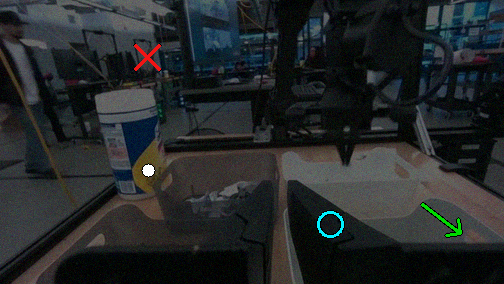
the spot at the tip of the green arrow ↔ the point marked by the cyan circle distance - 1.0 ft
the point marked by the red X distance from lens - 16.1 ft
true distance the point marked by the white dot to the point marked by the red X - 16.7 ft
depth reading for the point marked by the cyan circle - 0.2 ft
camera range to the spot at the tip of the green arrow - 0.9 ft
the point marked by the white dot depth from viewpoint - 1.6 ft
